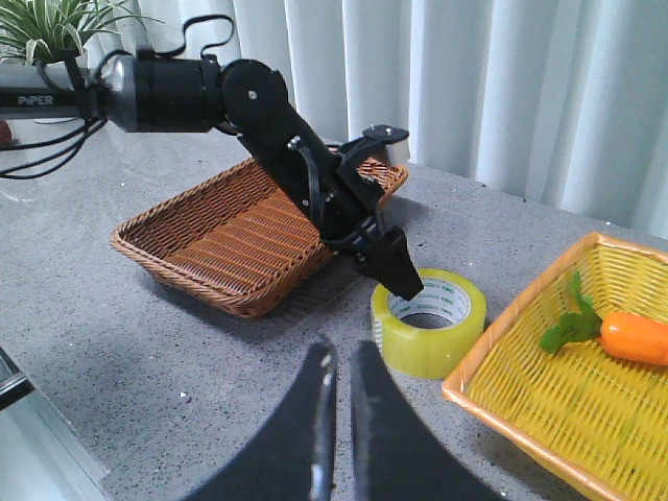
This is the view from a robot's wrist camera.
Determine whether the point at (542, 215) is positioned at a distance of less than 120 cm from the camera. yes
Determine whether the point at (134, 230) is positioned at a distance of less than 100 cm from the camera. yes
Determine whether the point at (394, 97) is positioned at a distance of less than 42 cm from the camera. no
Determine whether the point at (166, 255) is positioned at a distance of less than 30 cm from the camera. no
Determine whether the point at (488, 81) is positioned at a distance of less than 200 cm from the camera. yes
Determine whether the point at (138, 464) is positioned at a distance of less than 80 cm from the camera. yes
